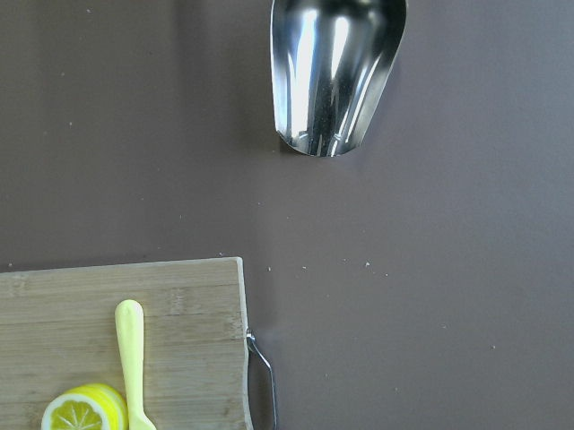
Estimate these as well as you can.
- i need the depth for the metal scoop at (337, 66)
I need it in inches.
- About 12.2 in.
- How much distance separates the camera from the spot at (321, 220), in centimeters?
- Roughly 34.1 cm from the viewpoint.
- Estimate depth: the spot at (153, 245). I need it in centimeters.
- Its depth is about 35.2 cm.
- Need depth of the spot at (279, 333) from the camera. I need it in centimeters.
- Approximately 34.6 cm.
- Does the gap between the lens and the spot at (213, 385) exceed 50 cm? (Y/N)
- N
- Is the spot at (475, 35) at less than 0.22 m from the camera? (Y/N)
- N
